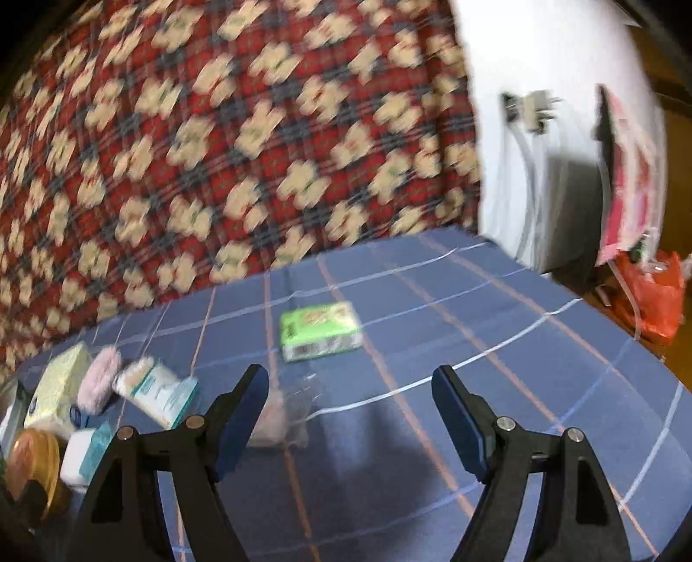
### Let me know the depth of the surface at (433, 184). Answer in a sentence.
The z-distance from the camera to the surface at (433, 184) is 17.3 inches.

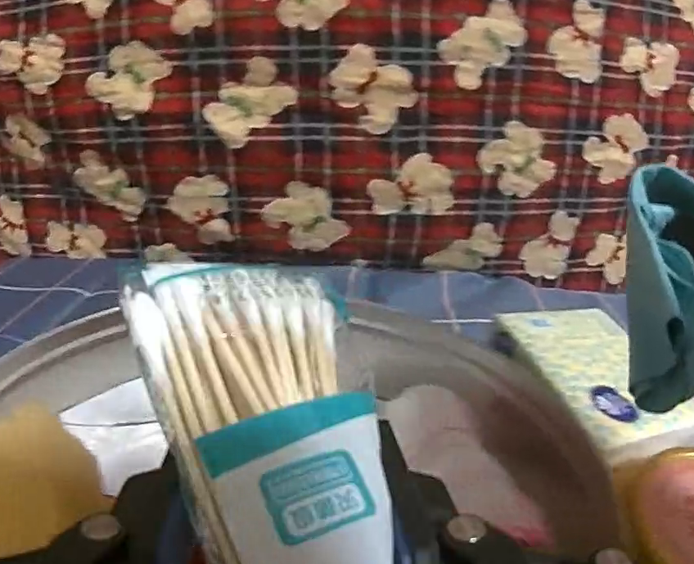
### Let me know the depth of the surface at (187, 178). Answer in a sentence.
The z-distance from the camera to the surface at (187, 178) is 16.8 inches.

